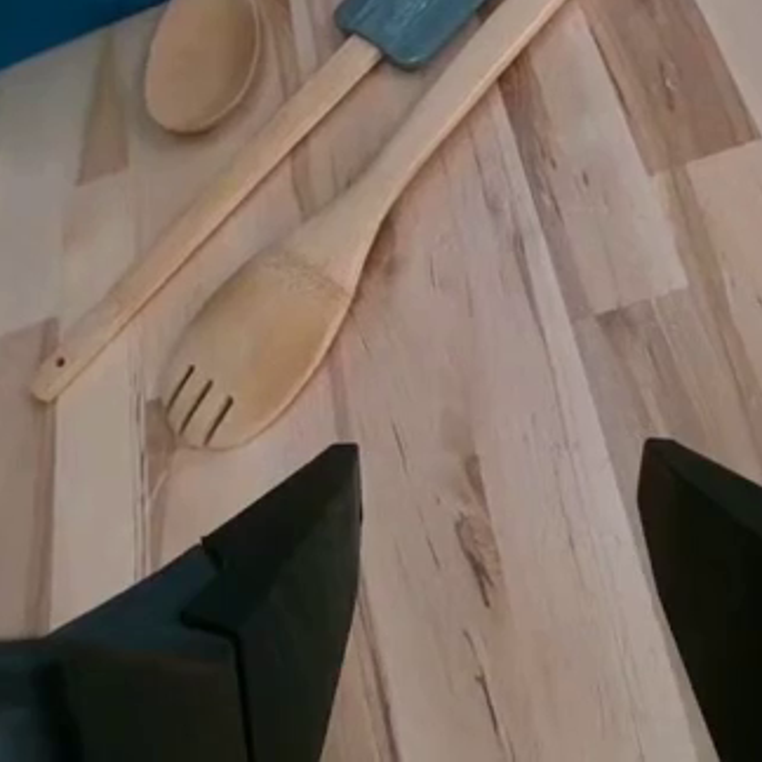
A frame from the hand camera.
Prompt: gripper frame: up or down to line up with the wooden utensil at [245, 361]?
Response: down

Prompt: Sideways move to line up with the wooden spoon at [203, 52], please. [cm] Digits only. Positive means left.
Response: 13.2

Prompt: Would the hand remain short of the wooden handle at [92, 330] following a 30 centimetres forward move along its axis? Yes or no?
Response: no

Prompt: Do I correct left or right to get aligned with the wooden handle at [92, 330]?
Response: left

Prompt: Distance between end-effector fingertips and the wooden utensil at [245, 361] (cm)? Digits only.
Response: 21.1

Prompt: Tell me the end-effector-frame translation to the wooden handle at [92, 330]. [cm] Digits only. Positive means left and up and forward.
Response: 16.7, -6.1, 22.1

